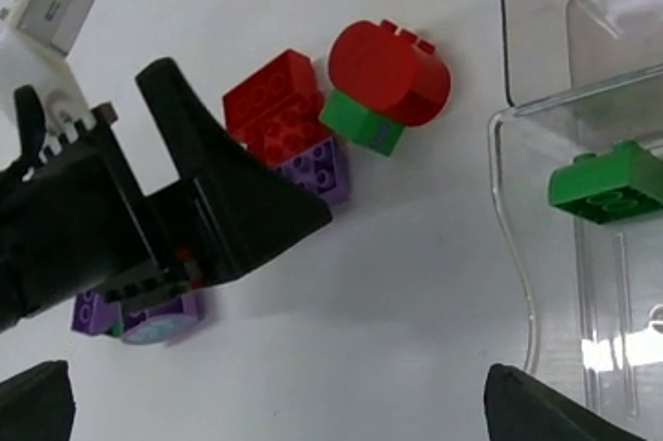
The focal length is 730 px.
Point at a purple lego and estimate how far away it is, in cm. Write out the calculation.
Pixel: (318, 170)
Edges: (305, 153), (332, 203)
Size in pixels = √((332 − 305)² + (203 − 153)²) = 57 px
Real size ≈ 3.4 cm
Distance = focal length × real size / size in pixels = 730 × 3.4 / 57 = 43.5 cm
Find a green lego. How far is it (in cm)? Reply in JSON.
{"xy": [617, 185], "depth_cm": 26.1}
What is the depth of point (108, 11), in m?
0.634
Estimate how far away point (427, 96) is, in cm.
36.4
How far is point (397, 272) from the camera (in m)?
0.385
